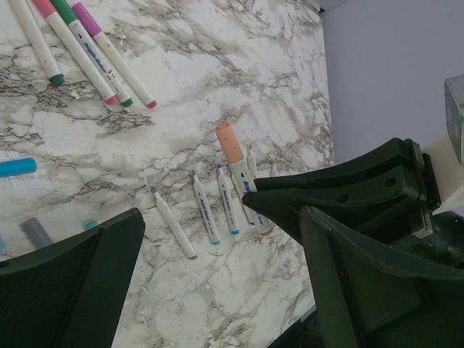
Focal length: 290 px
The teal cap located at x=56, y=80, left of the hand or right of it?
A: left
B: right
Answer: A
